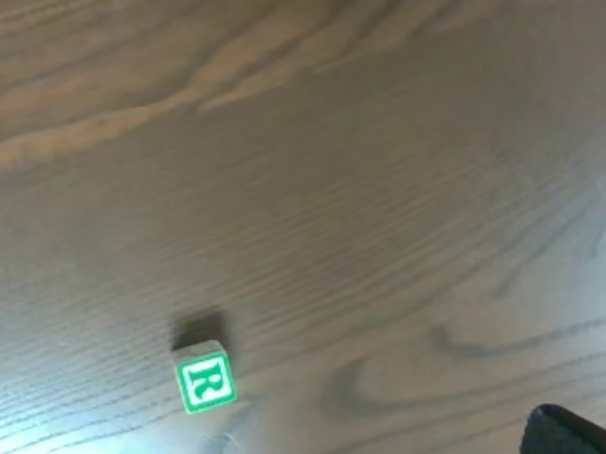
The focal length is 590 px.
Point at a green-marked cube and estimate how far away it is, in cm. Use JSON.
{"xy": [205, 369], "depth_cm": 33.1}
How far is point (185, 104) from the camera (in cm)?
35.1
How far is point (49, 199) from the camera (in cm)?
34.1
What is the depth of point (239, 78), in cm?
35.6
